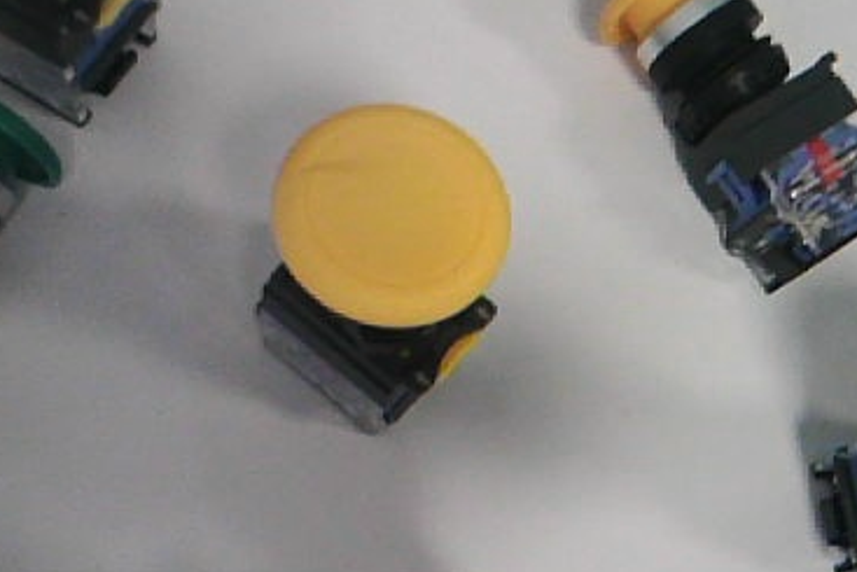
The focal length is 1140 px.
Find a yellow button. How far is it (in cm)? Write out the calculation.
Pixel: (391, 204)
Opposite edges: (274, 215), (510, 215)
Span in the image = 510 - 274 = 236 px
Physical span ≈ 3.8 cm
Depth = focal length · physical span / span in the image = 1140 · 3.8 / 236 = 18.4 cm
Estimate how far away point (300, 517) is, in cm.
24.6
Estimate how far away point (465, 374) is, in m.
0.263
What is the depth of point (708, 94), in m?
0.266
